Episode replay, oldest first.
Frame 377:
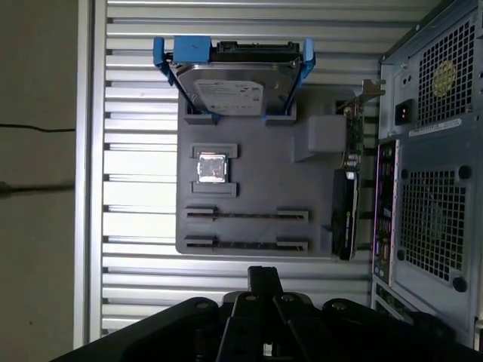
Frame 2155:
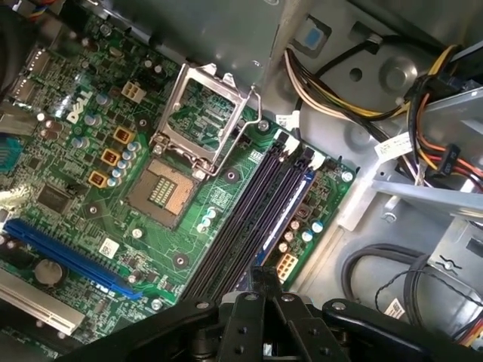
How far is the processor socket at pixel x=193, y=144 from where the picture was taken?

21.0 cm

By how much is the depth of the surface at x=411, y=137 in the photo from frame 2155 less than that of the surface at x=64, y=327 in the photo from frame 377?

101.1 cm

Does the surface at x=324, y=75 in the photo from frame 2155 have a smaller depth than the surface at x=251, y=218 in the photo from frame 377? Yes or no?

yes

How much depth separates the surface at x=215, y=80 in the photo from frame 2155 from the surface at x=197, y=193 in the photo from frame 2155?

3.0 cm

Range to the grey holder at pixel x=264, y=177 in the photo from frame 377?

36.4 cm

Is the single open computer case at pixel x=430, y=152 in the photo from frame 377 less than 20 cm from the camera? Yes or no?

no

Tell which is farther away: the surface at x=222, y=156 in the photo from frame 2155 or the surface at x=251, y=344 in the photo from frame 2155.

the surface at x=222, y=156 in the photo from frame 2155

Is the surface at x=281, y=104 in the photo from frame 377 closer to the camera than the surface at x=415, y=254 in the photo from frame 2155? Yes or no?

no

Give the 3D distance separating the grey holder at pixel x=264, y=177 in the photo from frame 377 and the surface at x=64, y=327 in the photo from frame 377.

126.2 cm

